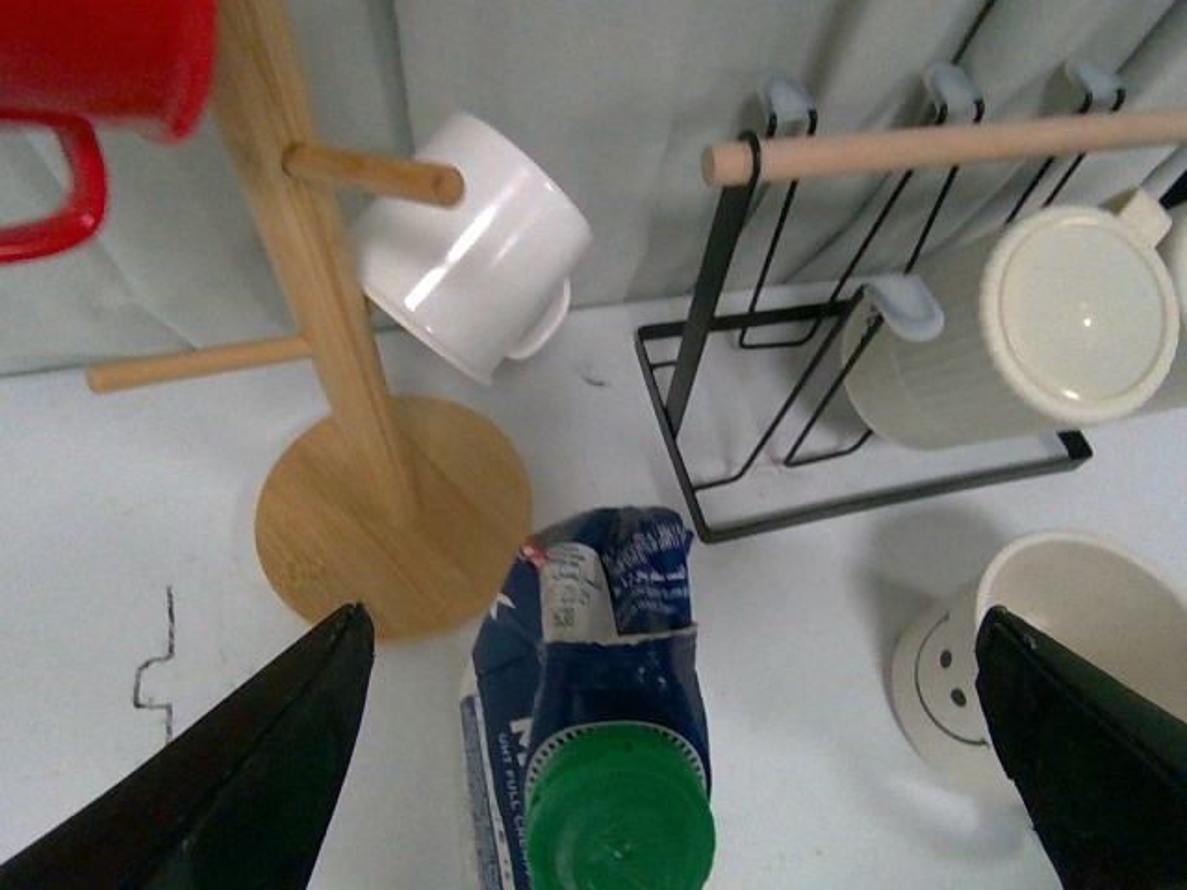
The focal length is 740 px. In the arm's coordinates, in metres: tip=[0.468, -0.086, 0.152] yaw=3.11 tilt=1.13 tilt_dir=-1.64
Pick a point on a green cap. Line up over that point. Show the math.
Green cap: at (624, 826)
Spot straight below the gripper: (634, 669)
Error right in the image ~ -0.001 m
Error up in the image ~ -0.022 m
Image right, in the arm's axes = (cos(yaw), sin(yaw)) = (cos(3.11), sin(3.11)) = (-1.000, 0.032)
Image up, in the arm's axes = (-sin(yaw), cos(yaw)) = (-0.032, -1.000)
Move = error right * image right + error up * image up = -0.001 * (-1.000, 0.032) + (-0.022) * (-0.032, -1.000) = (0.002, 0.022) m
Goal = tip + move = (0.468, -0.086) + (0.002, 0.022) = (0.470, -0.064) m
Distance to move = sqrt(0.002**2 + 0.022**2) = 0.022 m
Lined up to begin with (within 0.02 m)? 0.022 >= 0.02, so no
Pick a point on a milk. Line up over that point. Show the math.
Milk: at (596, 714)
Spot straight below the gripper: (634, 669)
Error right in the image ~ -0.006 m
Error up in the image ~ -0.006 m
Image right, in the arm's axes = (cos(yaw), sin(yaw)) = (cos(3.11), sin(3.11)) = (-1.000, 0.032)
Image up, in the arm's axes = (-sin(yaw), cos(yaw)) = (-0.032, -1.000)
Move = error right * image right + error up * image up = -0.006 * (-1.000, 0.032) + (-0.006) * (-0.032, -1.000) = (0.006, 0.006) m
Goal = tip + move = (0.468, -0.086) + (0.006, 0.006) = (0.474, -0.080) m
Distance to move = sqrt(0.006**2 + 0.006**2) = 0.008 m
Lined up to begin with (within 0.02 m)? 0.008 < 0.02, so yes
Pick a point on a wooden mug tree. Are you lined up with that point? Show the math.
Wooden mug tree: at (379, 501)
Spot straight below the gripper: (634, 669)
Error right in the image ~ -0.085 m
Error up in the image ~ 0.125 m
Image right, in the arm's axes = (cos(yaw), sin(yaw)) = (cos(3.11), sin(3.11)) = (-1.000, 0.032)
Image up, in the arm's axes = (-sin(yaw), cos(yaw)) = (-0.032, -1.000)
Move = error right * image right + error up * image up = -0.085 * (-1.000, 0.032) + 0.125 * (-0.032, -1.000) = (0.081, -0.128) m
Goal = tip + move = (0.468, -0.086) + (0.081, -0.128) = (0.549, -0.214) m
Distance to move = sqrt(0.081**2 + (-0.128)**2) = 0.151 m
Lined up (within 0.02 m)? 0.151 >= 0.02, so no
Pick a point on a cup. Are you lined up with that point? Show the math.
Cup: at (1095, 603)
Spot straight below the gripper: (634, 669)
Error right in the image ~ 0.211 m
Error up in the image ~ 0.083 m
Image right, in the arm's axes = (cos(yaw), sin(yaw)) = (cos(3.11), sin(3.11)) = (-1.000, 0.032)
Image up, in the arm's axes = (-sin(yaw), cos(yaw)) = (-0.032, -1.000)
Move = error right * image right + error up * image up = 0.211 * (-1.000, 0.032) + 0.083 * (-0.032, -1.000) = (-0.214, -0.076) m
Goal = tip + move = (0.468, -0.086) + (-0.214, -0.076) = (0.254, -0.162) m
Distance to move = sqrt((-0.214)**2 + (-0.076)**2) = 0.227 m
Lined up (within 0.02 m)? 0.227 >= 0.02, so no
